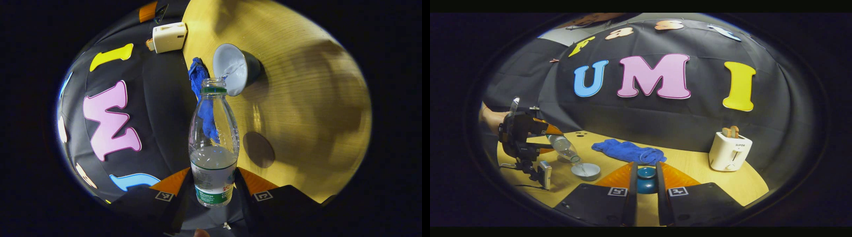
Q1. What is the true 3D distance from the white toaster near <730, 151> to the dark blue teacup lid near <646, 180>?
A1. 35.2 cm

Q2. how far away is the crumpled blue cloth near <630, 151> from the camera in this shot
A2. 47.0 cm

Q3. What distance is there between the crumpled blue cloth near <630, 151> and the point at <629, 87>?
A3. 37.4 cm

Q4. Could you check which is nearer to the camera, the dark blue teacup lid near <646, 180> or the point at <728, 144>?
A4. The dark blue teacup lid near <646, 180>

